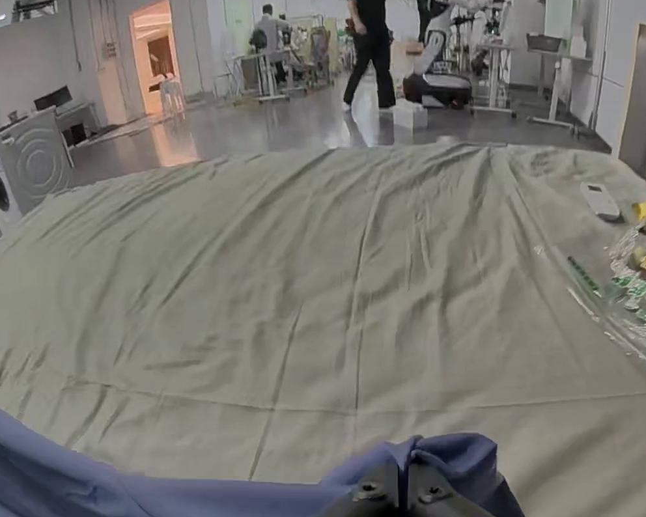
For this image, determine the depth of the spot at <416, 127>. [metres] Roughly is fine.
2.89
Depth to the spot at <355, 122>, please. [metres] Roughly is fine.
3.42
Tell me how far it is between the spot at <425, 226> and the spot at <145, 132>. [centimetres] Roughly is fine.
606
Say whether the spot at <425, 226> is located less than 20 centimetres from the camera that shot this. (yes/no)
No.
